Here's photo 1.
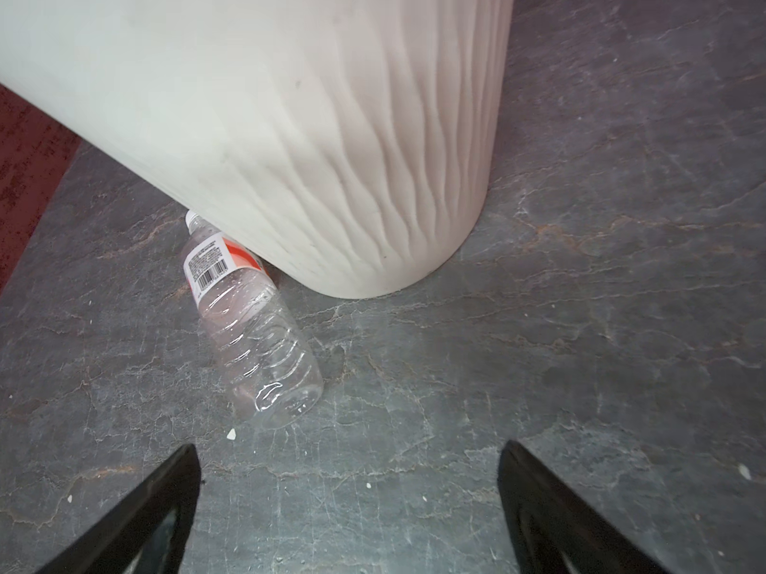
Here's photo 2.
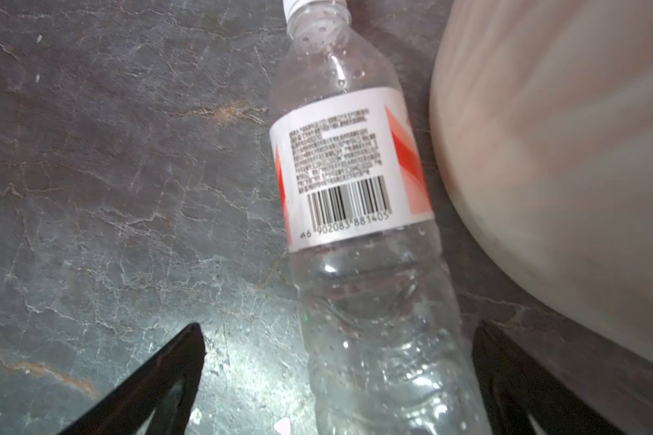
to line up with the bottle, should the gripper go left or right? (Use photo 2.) Right
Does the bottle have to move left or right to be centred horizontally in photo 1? Right
